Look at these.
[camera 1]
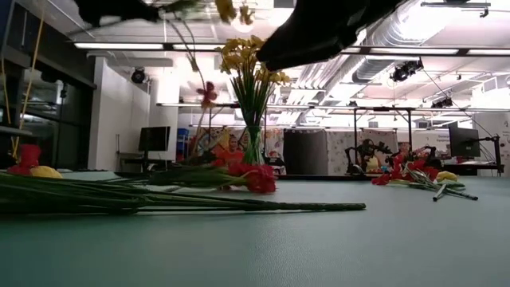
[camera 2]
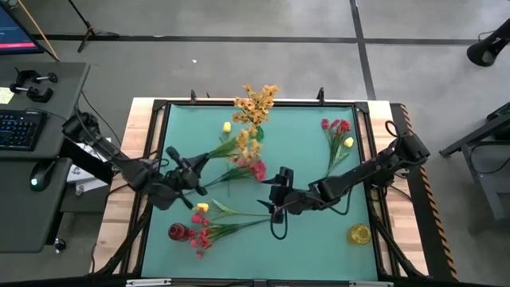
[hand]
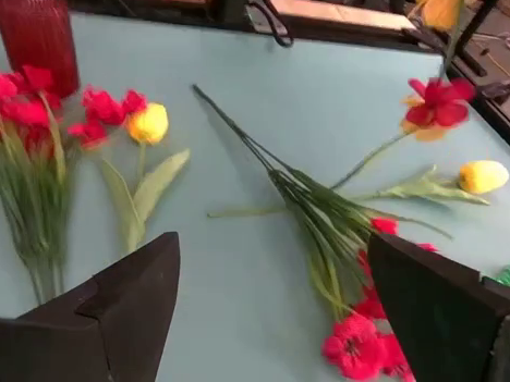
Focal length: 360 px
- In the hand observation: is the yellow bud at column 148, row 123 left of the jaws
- yes
